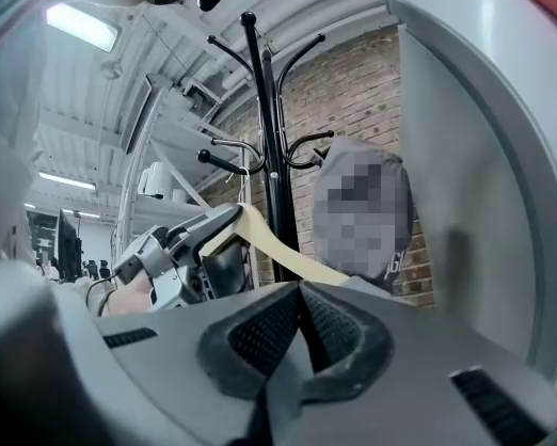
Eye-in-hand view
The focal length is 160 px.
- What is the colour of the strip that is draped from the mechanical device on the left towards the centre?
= The strip is pale yellow.
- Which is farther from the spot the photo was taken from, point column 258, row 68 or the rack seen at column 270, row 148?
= rack seen at column 270, row 148
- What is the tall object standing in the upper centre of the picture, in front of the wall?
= A coat stand
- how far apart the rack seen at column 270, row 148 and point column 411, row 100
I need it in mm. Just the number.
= 310
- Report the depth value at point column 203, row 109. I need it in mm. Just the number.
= 1437
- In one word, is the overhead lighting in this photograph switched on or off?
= On
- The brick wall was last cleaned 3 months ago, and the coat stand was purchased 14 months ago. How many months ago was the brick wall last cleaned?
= The brick wall was last cleaned 3 months ago.
